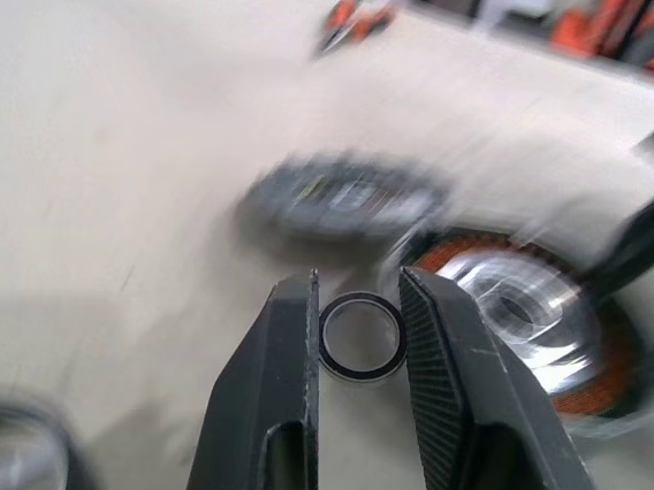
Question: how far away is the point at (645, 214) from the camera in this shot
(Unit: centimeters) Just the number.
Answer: 17.0

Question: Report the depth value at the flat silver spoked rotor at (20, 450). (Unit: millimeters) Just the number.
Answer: 122

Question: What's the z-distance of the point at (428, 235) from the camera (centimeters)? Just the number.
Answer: 19.1

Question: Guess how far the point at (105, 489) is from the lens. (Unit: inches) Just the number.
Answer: 4.7

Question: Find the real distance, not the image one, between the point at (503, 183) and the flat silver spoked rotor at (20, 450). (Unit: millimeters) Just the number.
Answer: 264

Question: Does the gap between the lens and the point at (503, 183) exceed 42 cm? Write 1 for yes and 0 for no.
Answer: 0

